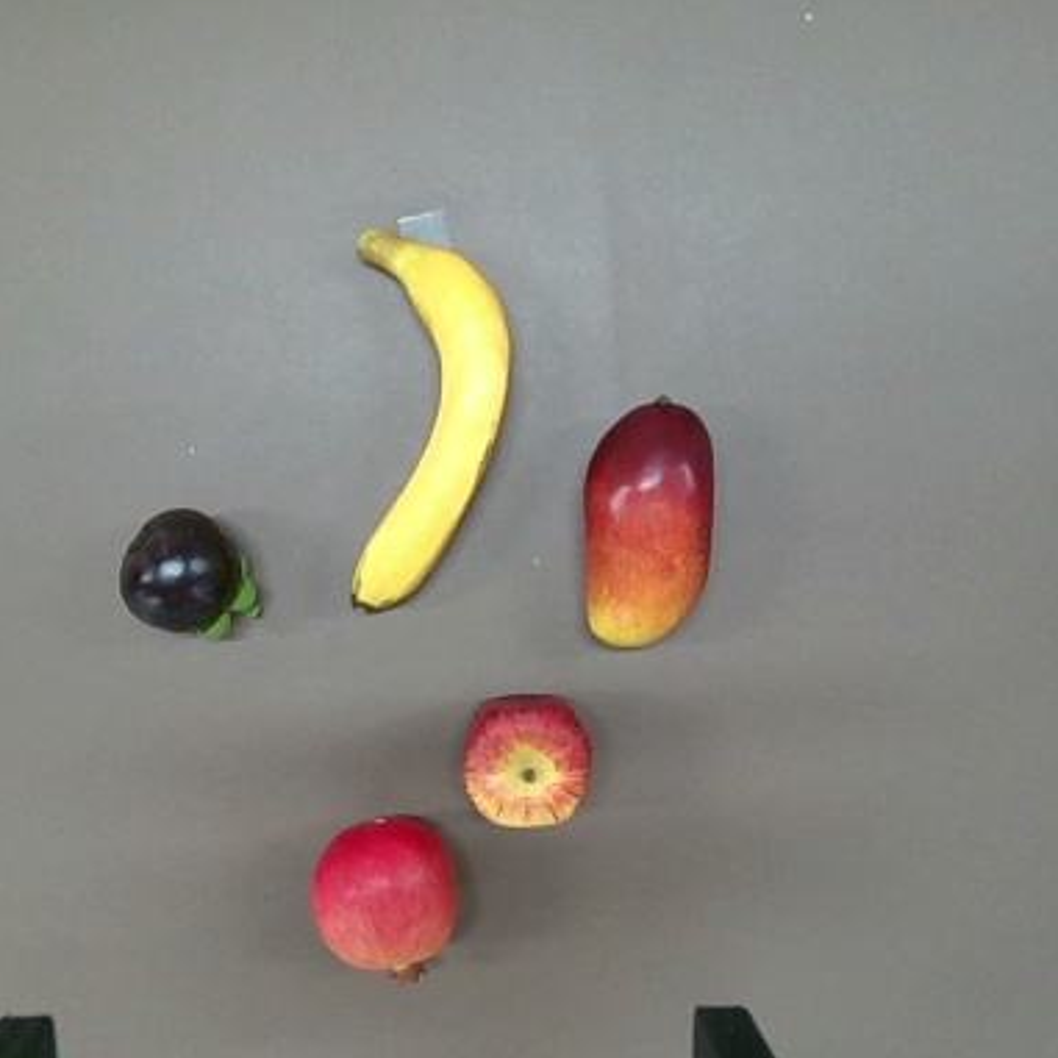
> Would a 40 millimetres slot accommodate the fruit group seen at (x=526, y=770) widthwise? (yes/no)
No
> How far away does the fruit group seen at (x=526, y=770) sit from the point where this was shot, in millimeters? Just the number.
526
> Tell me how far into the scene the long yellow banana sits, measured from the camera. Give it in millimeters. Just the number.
524
